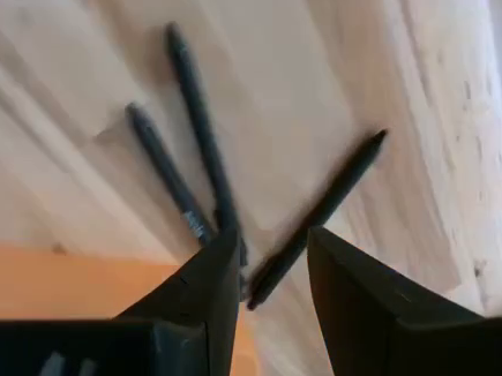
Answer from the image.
Question: sideways + vertical offset from gripper axis to the thin dark pen near (279, 263)
Tell me briefly.
Answer: Shift 1.5 cm right and 8.3 cm down.

Question: how far forward along the gripper's axis is the thin dark pen near (279, 263) relative to the finger tips
Tell me briefly.
Answer: 11.6 cm forward.

